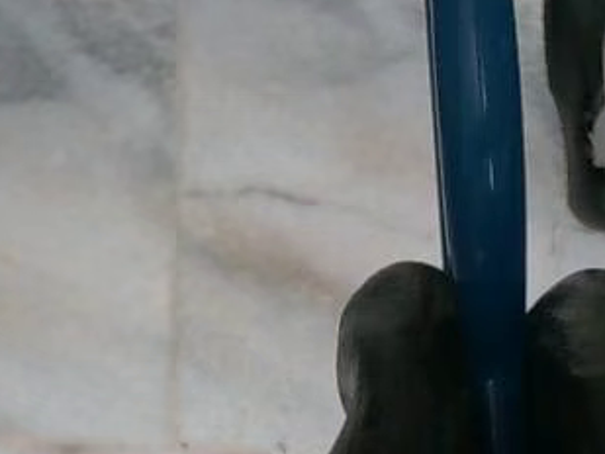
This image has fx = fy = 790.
Query: More than 6.1 centimetres between the camera and the blue bar at [472, 65]?
Result: yes
Query: Please compare the point at [592, 282] and the point at [190, 339] and say which is nearer to the camera.
Result: the point at [592, 282]
Query: What is the depth value of the point at [558, 44]?
Result: about 51.3 centimetres
Query: Say the depth of the point at [106, 321].
Result: about 61.0 centimetres
Query: If I'm looking through this camera, how far away is the point at [194, 137]?
Result: about 57.9 centimetres
Query: What's the camera's distance to the point at [110, 14]?
Result: about 57.6 centimetres
Query: What's the distance from my viewpoint to the point at [247, 134]?
Result: about 57.3 centimetres
